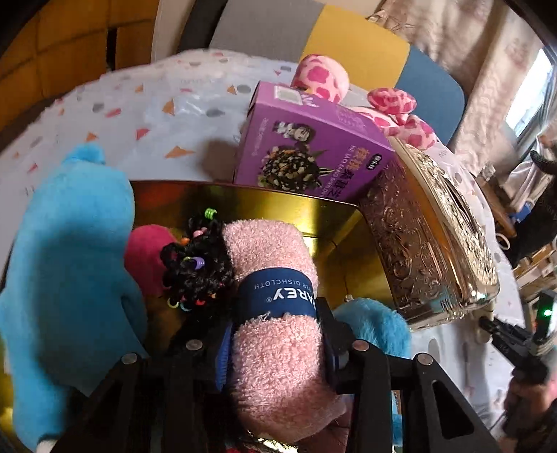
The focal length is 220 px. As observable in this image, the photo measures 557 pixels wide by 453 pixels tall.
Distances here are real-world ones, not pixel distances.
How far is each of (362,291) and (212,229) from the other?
0.122m

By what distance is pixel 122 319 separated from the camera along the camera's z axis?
75 millimetres

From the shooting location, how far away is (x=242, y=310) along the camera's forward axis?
0.308ft

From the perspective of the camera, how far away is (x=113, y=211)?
0.298ft

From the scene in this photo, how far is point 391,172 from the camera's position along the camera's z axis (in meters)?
0.169

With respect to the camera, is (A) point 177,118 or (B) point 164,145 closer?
(B) point 164,145

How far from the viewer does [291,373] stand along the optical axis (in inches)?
2.65

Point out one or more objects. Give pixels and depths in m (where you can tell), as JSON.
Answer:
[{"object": "blue plush", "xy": [69, 266]}, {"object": "purple carton", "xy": [313, 152], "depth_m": 0.159}, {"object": "crowded gold tin", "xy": [241, 200], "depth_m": 0.157}, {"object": "pink dishcloth roll", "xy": [274, 317], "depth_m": 0.085}]

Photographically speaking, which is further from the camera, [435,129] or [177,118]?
[435,129]

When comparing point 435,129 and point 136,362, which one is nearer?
point 136,362

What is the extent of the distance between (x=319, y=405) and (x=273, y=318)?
41 mm

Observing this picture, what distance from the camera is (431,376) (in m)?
0.049

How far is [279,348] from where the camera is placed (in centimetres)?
7.4

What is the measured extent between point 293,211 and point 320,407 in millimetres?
134

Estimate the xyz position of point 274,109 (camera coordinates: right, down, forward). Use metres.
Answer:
(-0.003, -0.078, 0.132)

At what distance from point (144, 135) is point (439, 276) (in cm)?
33.6

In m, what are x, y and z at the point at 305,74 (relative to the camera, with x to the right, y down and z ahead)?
(0.032, -0.180, 0.214)

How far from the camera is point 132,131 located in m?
0.228
